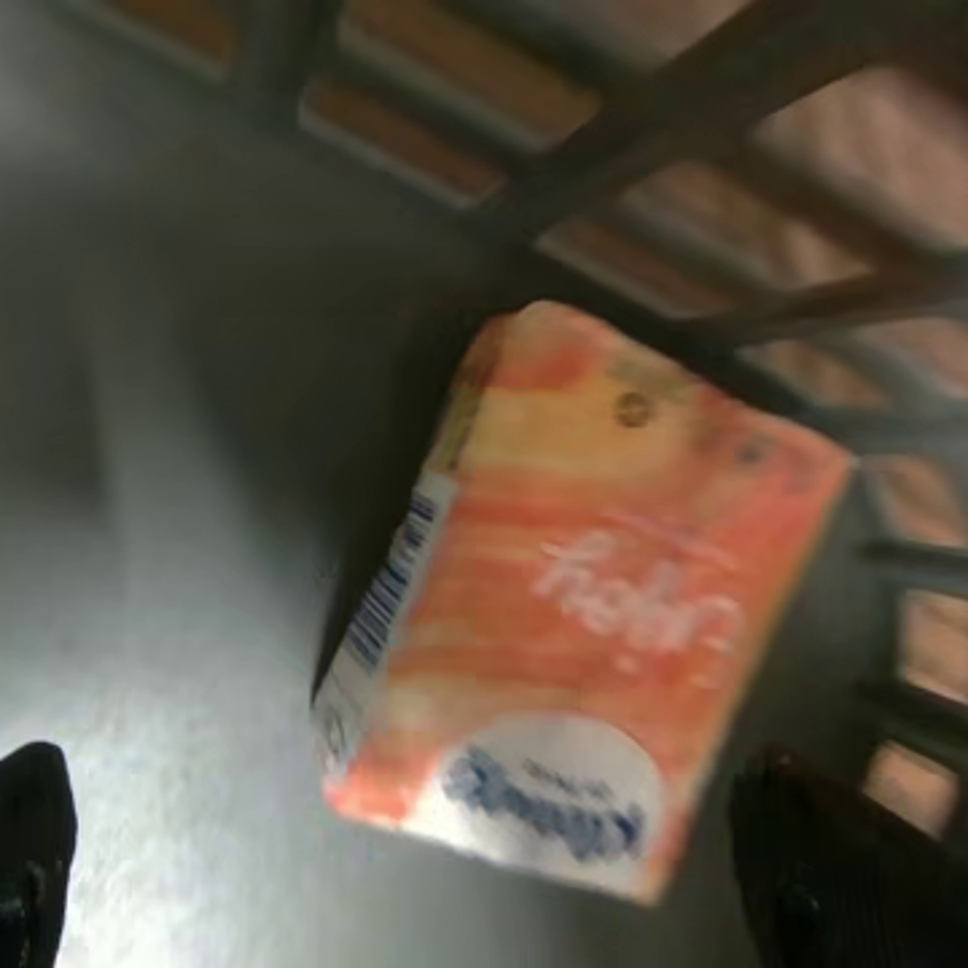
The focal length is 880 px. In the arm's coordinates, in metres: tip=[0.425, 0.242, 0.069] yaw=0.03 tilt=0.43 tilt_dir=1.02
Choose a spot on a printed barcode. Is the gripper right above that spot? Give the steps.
Printed barcode: at (375, 617)
Spot straight below the gripper: (353, 733)
Error right in the image ≈ 0.003 m
Error up in the image ≈ 0.014 m
Image right, in the arm's axes = (cos(yaw), sin(yaw)) = (cos(0.03), sin(0.03)) = (1.000, 0.030)
Image up, in the arm's axes = (-sin(yaw), cos(yaw)) = (-0.030, 1.000)
Move = error right × image right + error up × image up = 0.003 × (1.000, 0.030) + 0.014 × (-0.030, 1.000) = (0.003, 0.014) m
New position = tip + move = (0.425, 0.242) + (0.003, 0.014) = (0.428, 0.256) m
Length of the move = √(0.003² + 0.014²) = 0.014 m
Lined up (within 0.02 m)? 0.014 < 0.02, so yes
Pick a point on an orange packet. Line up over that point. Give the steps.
Orange packet: at (619, 509)
Spot straight below the gripper: (353, 733)
Error right in the image ≈ 0.032 m
Error up in the image ≈ 0.030 m
Image right, in the arm's axes = (cos(yaw), sin(yaw)) = (cos(0.03), sin(0.03)) = (1.000, 0.030)
Image up, in the arm's axes = (-sin(yaw), cos(yaw)) = (-0.030, 1.000)
Move = error right × image right + error up × image up = 0.032 × (1.000, 0.030) + 0.030 × (-0.030, 1.000) = (0.031, 0.031) m
New position = tip + move = (0.425, 0.242) + (0.031, 0.031) = (0.456, 0.273) m
Length of the move = √(0.031² + 0.031²) = 0.044 m
Already lined up (within 0.02 m)? 0.044 ≥ 0.02, so no
